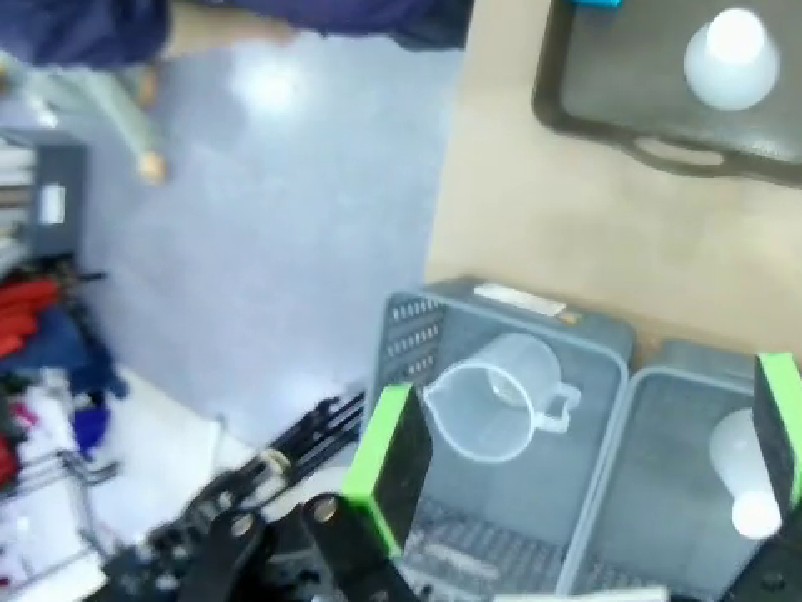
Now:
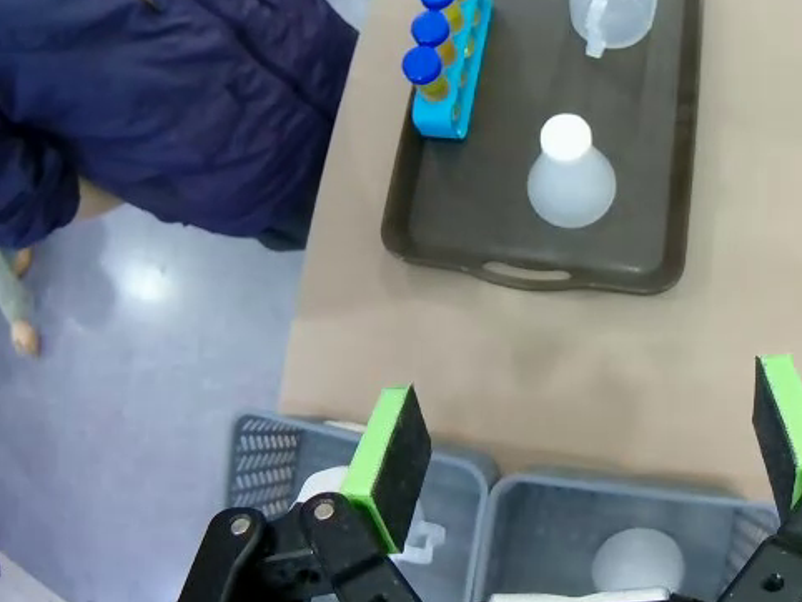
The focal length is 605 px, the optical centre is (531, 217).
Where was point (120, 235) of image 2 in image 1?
[247, 59]
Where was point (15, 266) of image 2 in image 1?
[139, 100]
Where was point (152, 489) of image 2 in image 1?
[285, 303]
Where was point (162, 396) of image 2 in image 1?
[295, 213]
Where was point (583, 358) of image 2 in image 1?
[728, 241]
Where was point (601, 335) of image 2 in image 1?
[748, 219]
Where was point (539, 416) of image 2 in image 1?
[680, 293]
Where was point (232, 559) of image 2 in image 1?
on the gripper
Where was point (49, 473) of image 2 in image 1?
[181, 294]
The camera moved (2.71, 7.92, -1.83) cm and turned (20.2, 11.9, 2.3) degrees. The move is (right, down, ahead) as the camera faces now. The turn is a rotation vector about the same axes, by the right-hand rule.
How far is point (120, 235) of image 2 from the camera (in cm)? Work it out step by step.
In image 1: (247, 59)
Lens distortion: too large to triangulate
Estimated depth ~ 164.2 cm
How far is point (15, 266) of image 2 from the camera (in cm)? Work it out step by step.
In image 1: (139, 100)
Lens distortion: too large to triangulate
Estimated depth ~ 158.2 cm
